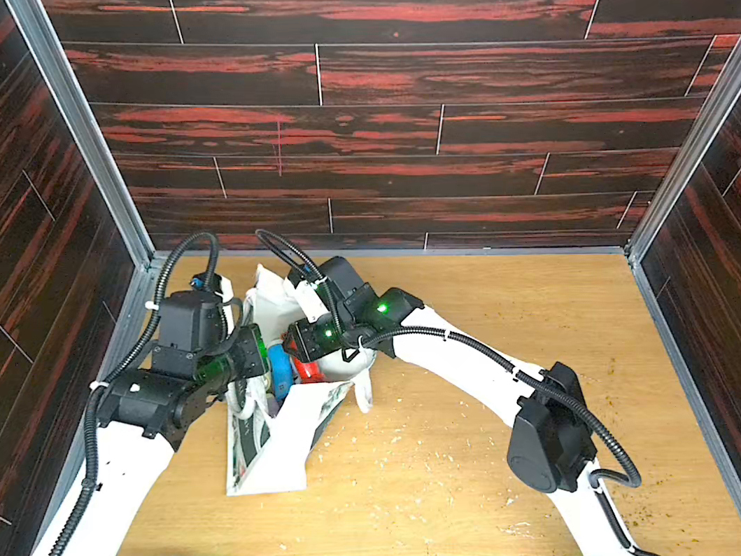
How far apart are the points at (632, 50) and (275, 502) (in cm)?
97.9
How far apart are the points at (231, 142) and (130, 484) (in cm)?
72.6
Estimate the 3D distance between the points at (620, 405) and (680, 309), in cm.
28.1
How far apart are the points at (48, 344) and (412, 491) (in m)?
0.680
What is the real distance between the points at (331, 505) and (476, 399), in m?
0.396
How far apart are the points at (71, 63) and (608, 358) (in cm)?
114.8
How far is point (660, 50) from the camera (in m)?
0.880
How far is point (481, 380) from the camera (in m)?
0.573
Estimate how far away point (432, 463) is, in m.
0.902
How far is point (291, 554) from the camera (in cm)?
81.1
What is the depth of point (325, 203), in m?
1.128
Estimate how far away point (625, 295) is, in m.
1.156
